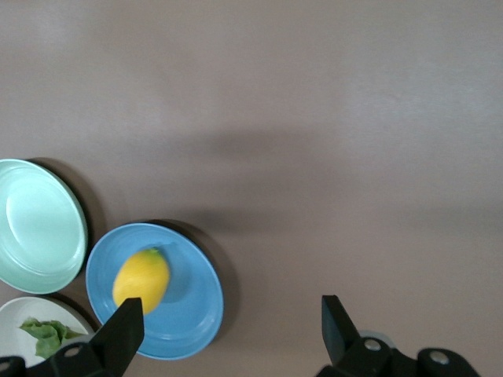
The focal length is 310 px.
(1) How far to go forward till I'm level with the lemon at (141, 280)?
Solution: 192 mm.
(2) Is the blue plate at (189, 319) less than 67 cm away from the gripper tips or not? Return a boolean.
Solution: True
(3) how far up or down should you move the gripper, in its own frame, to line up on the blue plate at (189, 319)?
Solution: Down 146 mm.
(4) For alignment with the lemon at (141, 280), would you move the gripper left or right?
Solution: Left.
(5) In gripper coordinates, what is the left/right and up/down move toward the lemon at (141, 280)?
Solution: Left 121 mm, down 71 mm.
